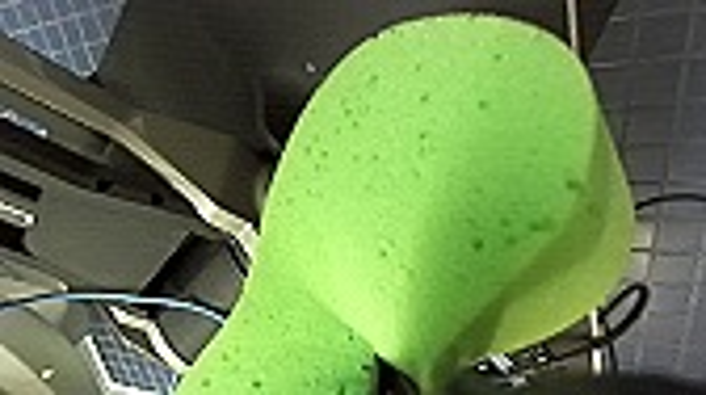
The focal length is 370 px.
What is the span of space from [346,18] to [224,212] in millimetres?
161

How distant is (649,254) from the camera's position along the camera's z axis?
0.526m

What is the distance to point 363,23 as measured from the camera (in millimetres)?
258

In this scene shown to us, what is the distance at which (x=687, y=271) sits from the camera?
51.8 centimetres

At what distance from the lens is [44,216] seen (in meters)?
0.235

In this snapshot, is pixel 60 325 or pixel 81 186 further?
pixel 60 325

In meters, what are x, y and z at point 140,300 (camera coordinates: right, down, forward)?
(-0.154, 0.076, 0.278)

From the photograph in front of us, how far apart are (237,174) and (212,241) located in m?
0.050

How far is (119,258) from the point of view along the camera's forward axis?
258 millimetres

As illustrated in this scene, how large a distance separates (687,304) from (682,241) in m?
0.105

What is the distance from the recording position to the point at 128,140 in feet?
0.791

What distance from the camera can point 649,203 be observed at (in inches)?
19.60

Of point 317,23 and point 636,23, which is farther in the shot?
point 636,23

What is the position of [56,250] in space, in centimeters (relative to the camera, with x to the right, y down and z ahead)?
(-19.9, 3.4, 25.3)

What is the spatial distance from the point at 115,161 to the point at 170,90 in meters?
0.182

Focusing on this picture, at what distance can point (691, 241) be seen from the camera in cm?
50.3

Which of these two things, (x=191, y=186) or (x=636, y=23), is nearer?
(x=191, y=186)
